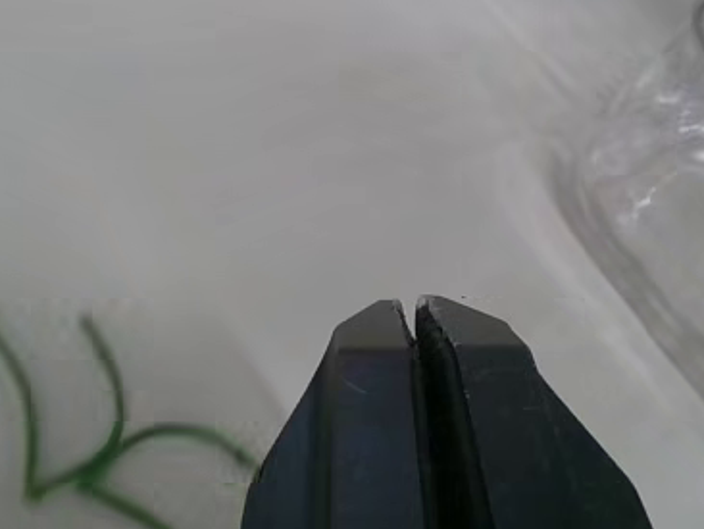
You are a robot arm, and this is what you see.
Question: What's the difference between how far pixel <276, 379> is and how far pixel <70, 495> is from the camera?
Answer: Roughly 34 mm.

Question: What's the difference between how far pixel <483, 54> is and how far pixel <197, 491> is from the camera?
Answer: Roughly 140 mm.

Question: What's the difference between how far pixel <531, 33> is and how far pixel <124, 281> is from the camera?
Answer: Roughly 146 mm.

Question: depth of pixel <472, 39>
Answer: Roughly 305 mm.

